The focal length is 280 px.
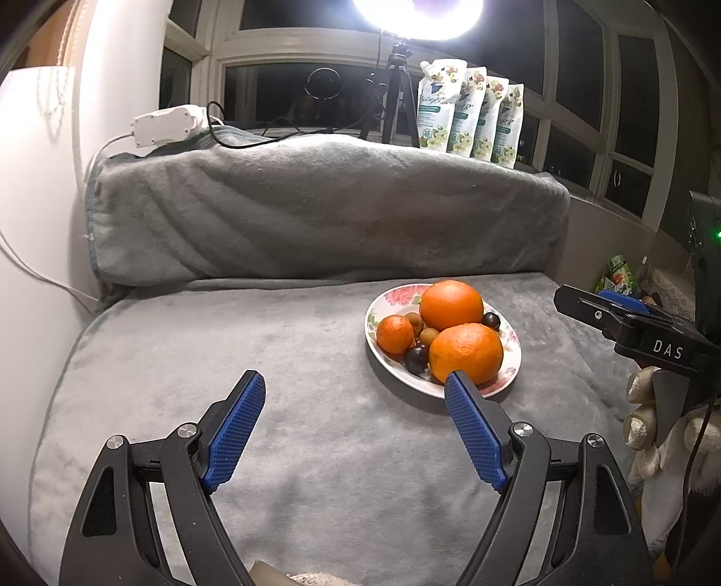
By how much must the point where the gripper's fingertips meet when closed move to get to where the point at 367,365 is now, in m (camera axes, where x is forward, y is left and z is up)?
(0.148, -0.013, -0.033)

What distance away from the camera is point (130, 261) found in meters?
0.288

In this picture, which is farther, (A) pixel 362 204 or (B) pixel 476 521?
(A) pixel 362 204

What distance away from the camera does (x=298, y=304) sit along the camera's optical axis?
1.154ft

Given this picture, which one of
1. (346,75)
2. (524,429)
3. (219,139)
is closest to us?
(524,429)

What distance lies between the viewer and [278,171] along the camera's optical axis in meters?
0.289

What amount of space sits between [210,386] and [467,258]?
0.415 m

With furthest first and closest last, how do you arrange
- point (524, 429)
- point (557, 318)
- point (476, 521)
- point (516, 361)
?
point (557, 318) > point (516, 361) > point (476, 521) > point (524, 429)

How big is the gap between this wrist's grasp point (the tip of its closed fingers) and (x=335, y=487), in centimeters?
11.3

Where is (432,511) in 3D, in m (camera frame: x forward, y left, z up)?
(0.154, -0.057, -0.156)

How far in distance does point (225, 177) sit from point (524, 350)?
43.1 cm

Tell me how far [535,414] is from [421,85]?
64.9 cm

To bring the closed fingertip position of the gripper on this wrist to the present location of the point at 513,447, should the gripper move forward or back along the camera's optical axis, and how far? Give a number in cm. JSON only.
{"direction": "back", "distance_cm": 6.3}

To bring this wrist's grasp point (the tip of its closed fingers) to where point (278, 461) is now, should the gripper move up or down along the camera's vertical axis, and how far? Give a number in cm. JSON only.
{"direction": "down", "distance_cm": 9.3}

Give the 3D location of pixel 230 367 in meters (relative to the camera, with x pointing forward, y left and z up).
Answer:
(0.258, 0.128, -0.070)

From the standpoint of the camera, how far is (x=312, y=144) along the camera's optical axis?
0.983 ft

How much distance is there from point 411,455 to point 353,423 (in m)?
0.057

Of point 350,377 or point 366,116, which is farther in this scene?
point 366,116

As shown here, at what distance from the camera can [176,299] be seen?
0.334 meters

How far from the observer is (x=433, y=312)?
0.296 metres

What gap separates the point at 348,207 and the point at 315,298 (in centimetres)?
12.6

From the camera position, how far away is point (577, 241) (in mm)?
495

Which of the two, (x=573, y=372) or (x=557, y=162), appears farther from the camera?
(x=557, y=162)

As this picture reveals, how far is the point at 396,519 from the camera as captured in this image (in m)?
0.150

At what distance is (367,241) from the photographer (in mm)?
367

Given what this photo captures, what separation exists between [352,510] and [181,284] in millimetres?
361

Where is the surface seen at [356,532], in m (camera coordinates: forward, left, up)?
(0.141, -0.001, -0.161)
